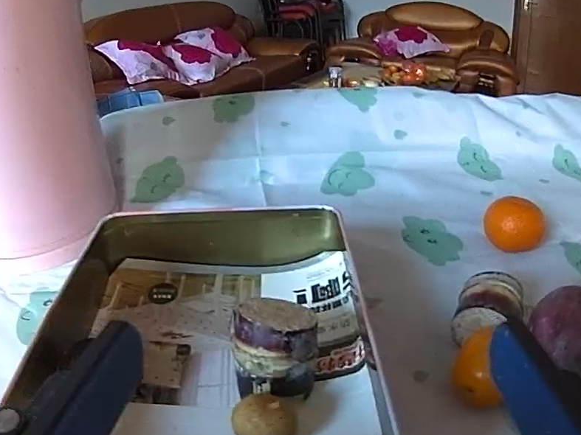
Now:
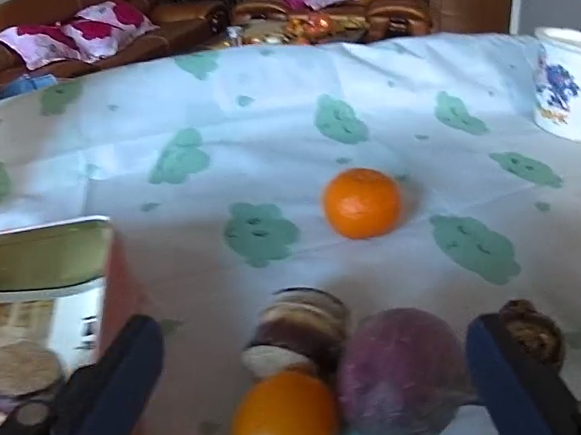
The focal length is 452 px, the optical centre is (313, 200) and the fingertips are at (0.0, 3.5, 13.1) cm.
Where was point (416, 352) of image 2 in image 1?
out of view
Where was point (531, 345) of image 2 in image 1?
out of view
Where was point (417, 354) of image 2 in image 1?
out of view
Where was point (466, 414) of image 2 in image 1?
out of view
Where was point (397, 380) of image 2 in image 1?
[579, 326]
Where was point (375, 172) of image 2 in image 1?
[525, 200]
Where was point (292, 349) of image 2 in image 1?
[497, 311]
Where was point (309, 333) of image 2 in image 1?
[507, 302]
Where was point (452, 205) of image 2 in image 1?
[574, 234]
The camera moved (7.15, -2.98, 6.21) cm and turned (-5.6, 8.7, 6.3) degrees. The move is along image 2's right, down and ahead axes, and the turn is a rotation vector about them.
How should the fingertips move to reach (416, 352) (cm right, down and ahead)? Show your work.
In image 1: out of view, so can't triangulate
Depth ≈ 14.0 cm
Right of the camera ≈ 3.4 cm
Down from the camera ≈ 5.0 cm
From the fingertips = (right, down, depth) - fingertips = (3.4, 5.0, 14.0) - (0.0, 3.5, 13.1) = (3.4, 1.5, 0.9) cm
Would closing now pinch that exact spot? maybe
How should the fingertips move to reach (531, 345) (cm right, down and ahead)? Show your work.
In image 1: out of view, so can't triangulate
Depth ≈ 16.1 cm
Right of the camera ≈ 8.8 cm
Down from the camera ≈ 5.9 cm
From the fingertips = (right, down, depth) - fingertips = (8.8, 5.9, 16.1) - (0.0, 3.5, 13.1) = (8.8, 2.4, 3.0) cm
Would closing now pinch that exact spot? no
